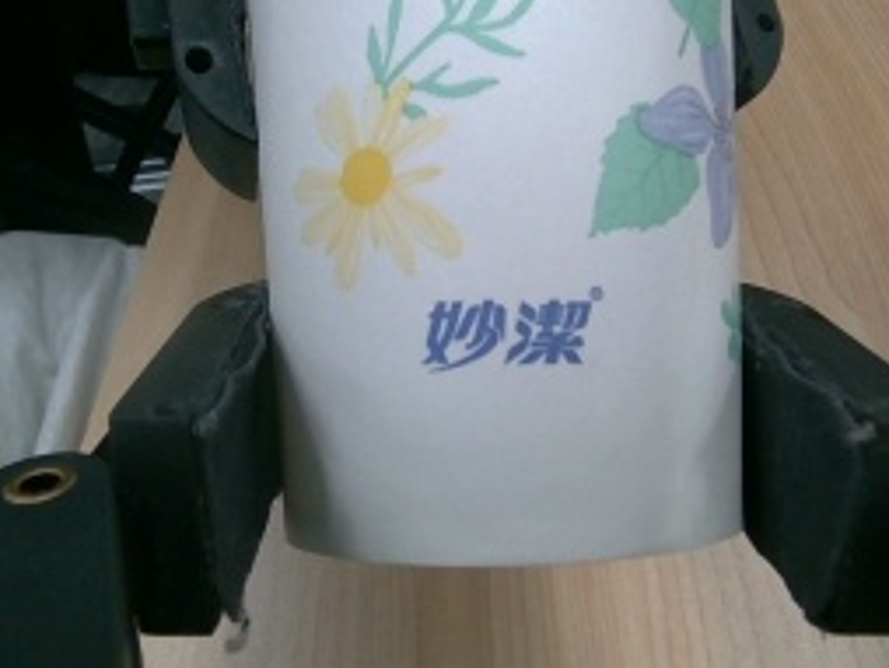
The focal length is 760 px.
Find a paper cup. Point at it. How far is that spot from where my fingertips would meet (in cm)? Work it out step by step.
Where the fingertips would meet: at (492, 340), depth ≈ 11.2 cm
Paper cup: at (491, 22), depth ≈ 7.1 cm
Ahead = object depth - fingertip depth = 7.1 - 11.2 = -4.1 cm
Right of the fingertips ≈ -0.3 cm
Down from the fingertips ≈ -3.2 cm
Distance = √(ahead² + right² + down²) = √((-4.1)² + (-0.3)² + (-3.2)²) = 5.2 cm
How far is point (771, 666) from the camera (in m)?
0.178
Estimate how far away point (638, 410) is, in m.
0.075
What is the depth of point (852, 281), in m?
0.243
